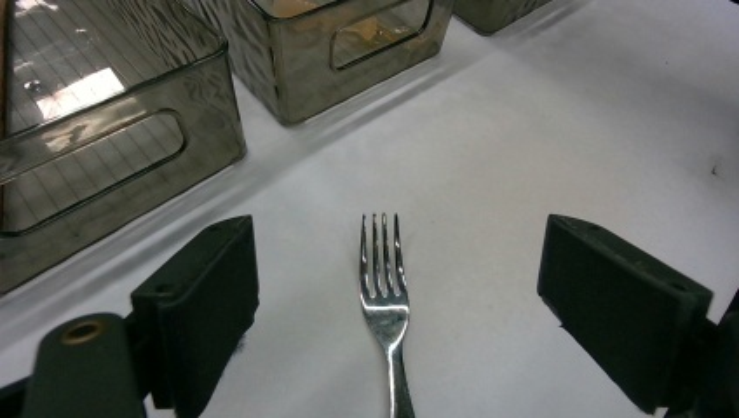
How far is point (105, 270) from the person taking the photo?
18.8 centimetres

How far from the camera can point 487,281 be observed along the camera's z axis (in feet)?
0.676

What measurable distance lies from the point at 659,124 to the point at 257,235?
0.307 m

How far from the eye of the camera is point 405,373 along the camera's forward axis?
0.175m

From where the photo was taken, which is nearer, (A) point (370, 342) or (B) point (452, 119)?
(A) point (370, 342)

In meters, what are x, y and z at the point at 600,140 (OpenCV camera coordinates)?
(0.168, -0.050, 0.273)

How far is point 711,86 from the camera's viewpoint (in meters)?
0.322

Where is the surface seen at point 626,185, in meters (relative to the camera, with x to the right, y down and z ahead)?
(0.173, -0.016, 0.253)

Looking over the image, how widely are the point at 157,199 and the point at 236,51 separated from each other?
109mm

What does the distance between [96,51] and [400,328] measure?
0.279m

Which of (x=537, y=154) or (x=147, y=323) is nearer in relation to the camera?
(x=147, y=323)

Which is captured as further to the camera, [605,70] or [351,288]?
[605,70]

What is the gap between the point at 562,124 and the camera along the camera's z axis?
0.911 feet

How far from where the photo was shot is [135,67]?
26.0 cm

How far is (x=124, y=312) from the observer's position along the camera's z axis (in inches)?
7.02

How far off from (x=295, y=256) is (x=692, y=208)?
0.259 metres

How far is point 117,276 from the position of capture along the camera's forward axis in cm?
18.7

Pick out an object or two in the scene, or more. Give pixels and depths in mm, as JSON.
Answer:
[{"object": "white table sheet", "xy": [558, 112], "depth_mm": 284}]
